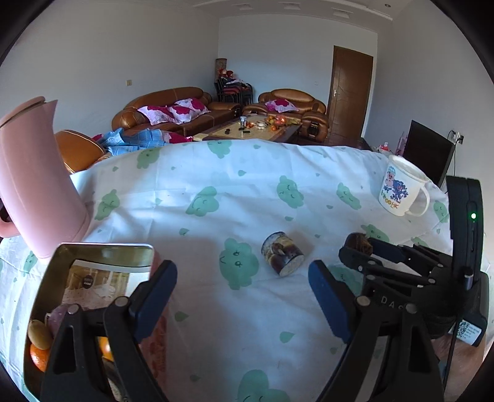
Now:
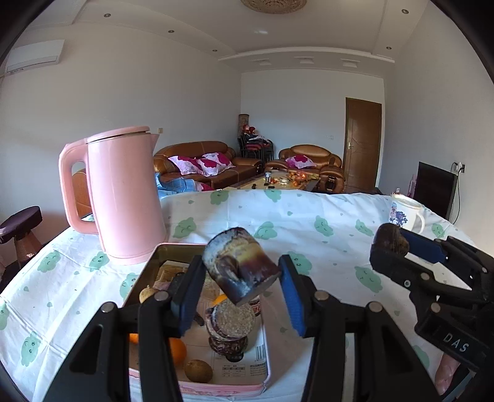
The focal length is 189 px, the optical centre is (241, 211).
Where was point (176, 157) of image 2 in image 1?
[145, 107]
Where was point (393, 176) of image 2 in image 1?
[381, 129]
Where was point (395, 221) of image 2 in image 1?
[391, 192]
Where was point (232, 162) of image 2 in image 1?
[208, 107]
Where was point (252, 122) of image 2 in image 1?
[230, 66]
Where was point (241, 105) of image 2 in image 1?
[219, 50]
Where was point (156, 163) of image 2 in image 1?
[125, 116]
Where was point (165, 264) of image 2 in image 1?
[74, 264]
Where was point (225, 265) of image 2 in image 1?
moved
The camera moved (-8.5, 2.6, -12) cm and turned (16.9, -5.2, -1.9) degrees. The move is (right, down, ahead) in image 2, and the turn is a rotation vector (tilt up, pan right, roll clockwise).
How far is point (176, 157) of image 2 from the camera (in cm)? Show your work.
Same point in image 1: (145, 107)
Lens distortion: too large to triangulate
Estimated depth ≈ 243.0 cm
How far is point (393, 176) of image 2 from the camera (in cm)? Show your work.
Same point in image 1: (381, 129)
Lens distortion: too large to triangulate
Estimated depth ≈ 271.9 cm
